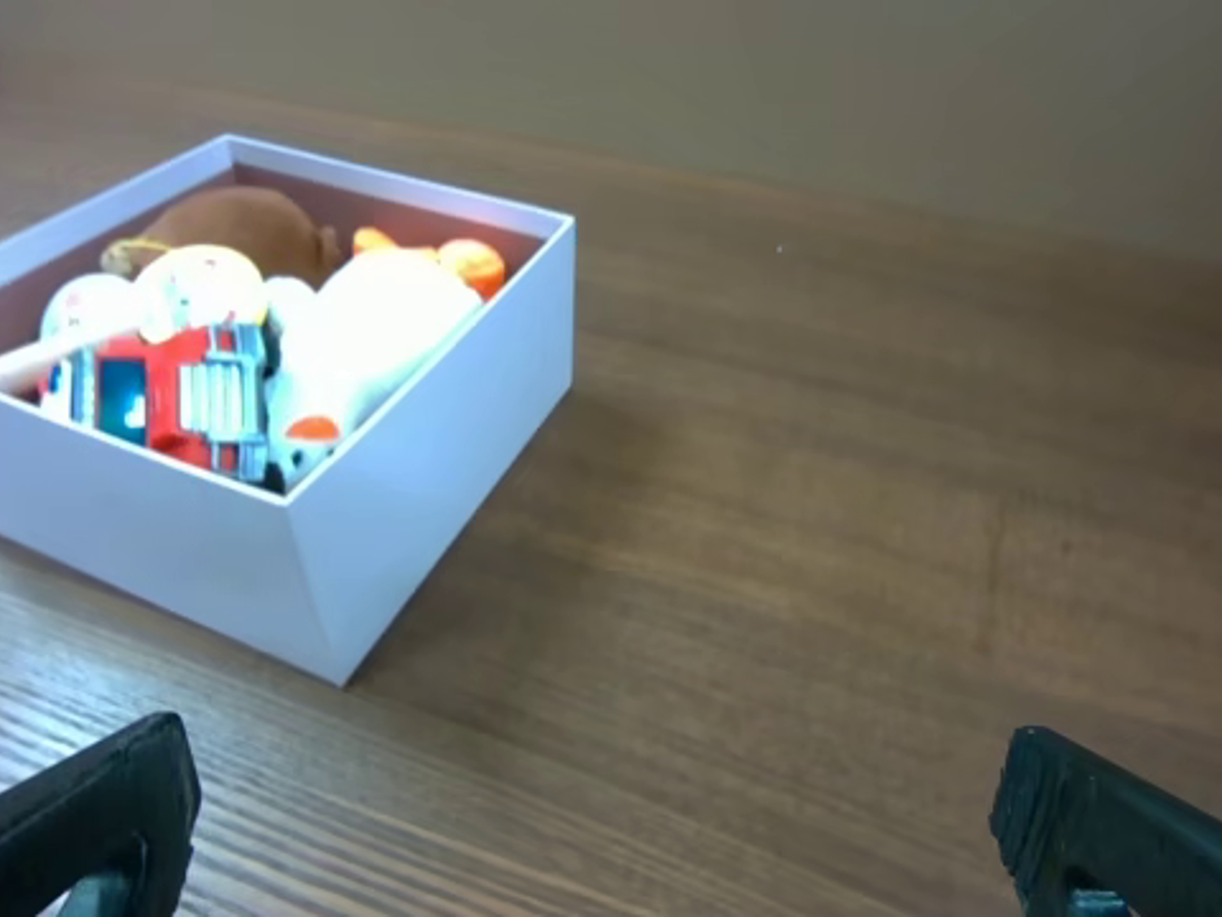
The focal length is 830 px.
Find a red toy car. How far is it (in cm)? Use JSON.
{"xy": [169, 393], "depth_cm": 26.9}
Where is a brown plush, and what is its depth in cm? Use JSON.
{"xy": [243, 217], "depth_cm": 35.6}
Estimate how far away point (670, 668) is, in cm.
29.9
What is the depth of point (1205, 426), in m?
0.421
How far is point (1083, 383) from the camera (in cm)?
44.5
